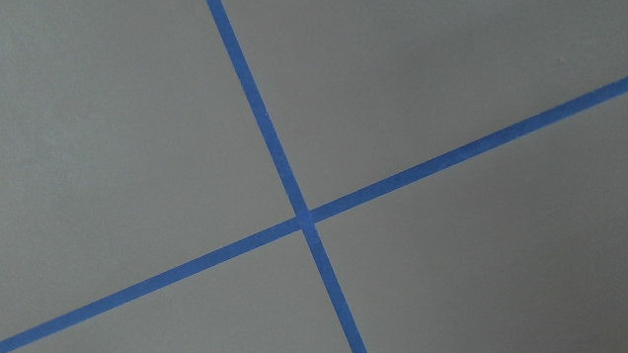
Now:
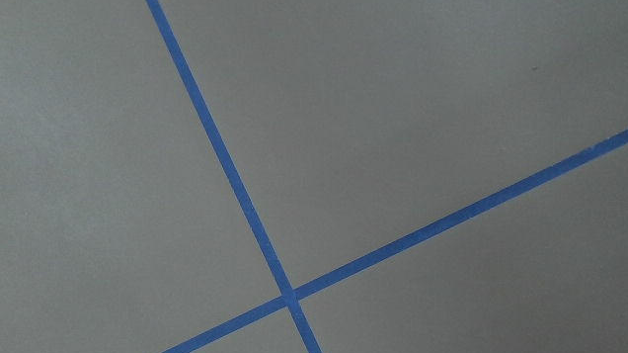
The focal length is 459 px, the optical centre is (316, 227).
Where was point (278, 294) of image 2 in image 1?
[292, 215]
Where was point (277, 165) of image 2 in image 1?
[298, 66]
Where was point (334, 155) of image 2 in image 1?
[365, 57]
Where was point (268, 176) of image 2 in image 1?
[286, 78]
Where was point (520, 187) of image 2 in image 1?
[577, 105]
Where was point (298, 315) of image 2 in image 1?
[313, 240]
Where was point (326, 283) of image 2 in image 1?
[347, 205]
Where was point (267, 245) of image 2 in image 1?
[281, 159]
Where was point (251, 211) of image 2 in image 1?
[265, 118]
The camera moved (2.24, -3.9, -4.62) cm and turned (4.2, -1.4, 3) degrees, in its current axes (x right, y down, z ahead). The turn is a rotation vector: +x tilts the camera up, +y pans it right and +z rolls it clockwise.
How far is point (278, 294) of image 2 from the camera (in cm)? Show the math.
Match in image 1: (292, 215)
Lens distortion: small
Corrected for the turn = (292, 215) rotated by (-4.2, 1.4, -3) degrees = (304, 250)
Shift in y = 250 - 294 = -44 px
Pixels from centre = 250 - 227 = 23 px
Depth = (focal length * move down - pixels from centre * move ahead) / shift = (459 * (-3.9) - 23 * (-4.62)) / (-44) = (-1790.1 - (-106.26)) / (-44) = -1683.84 / (-44) = 38.3 cm
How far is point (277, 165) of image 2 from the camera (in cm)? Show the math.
Match in image 1: (298, 66)
Lens distortion: small
Corrected for the turn = (298, 66) rotated by (-4.2, 1.4, -3) degrees = (302, 104)
Shift in y = 104 - 165 = -61 px
Pixels from centre = 104 - 227 = -123 px
Depth = (focal length * move down - pixels from centre * move ahead) / shift = (459 * (-3.9) - (-123) * (-4.62)) / (-61) = (-1790.1 - 568.26) / (-61) = -2358.36 / (-61) = 38.7 cm
